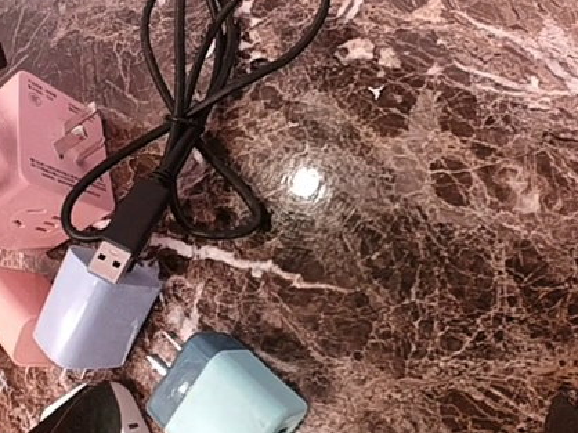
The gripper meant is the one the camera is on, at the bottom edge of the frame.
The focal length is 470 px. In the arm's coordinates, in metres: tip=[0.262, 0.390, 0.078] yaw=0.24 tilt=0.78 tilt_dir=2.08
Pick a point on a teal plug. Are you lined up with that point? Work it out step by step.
Teal plug: pixel (219, 404)
Spot straight below the gripper: (396, 388)
Error right in the picture ≈ -0.055 m
Error up in the picture ≈ -0.005 m
Picture right, in the arm's axes = (cos(yaw), sin(yaw)) = (cos(0.24), sin(0.24)) = (0.971, 0.238)
Picture up, in the arm's axes = (-sin(yaw), cos(yaw)) = (-0.238, 0.971)
Move = error right × picture right + error up × picture up = -0.055 × (0.971, 0.238) + (-0.005) × (-0.238, 0.971) = (-0.052, -0.018) m
Goal = tip + move = (0.262, 0.390) + (-0.052, -0.018) = (0.210, 0.372) m
Distance to move = √((-0.052)² + (-0.018)²) = 0.055 m
Lined up (within 0.02 m)? 0.055 ≥ 0.02, so no
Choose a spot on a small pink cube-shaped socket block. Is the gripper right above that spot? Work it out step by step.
Small pink cube-shaped socket block: pixel (10, 295)
Spot straight below the gripper: (396, 388)
Error right in the picture ≈ -0.156 m
Error up in the picture ≈ 0.026 m
Picture right, in the arm's axes = (cos(yaw), sin(yaw)) = (cos(0.24), sin(0.24)) = (0.971, 0.238)
Picture up, in the arm's axes = (-sin(yaw), cos(yaw)) = (-0.238, 0.971)
Move = error right × picture right + error up × picture up = -0.156 × (0.971, 0.238) + 0.026 × (-0.238, 0.971) = (-0.158, -0.012) m
Goal = tip + move = (0.262, 0.390) + (-0.158, -0.012) = (0.104, 0.378) m
Distance to move = √((-0.158)² + (-0.012)²) = 0.158 m
Lined up (within 0.02 m)? 0.158 ≥ 0.02, so no
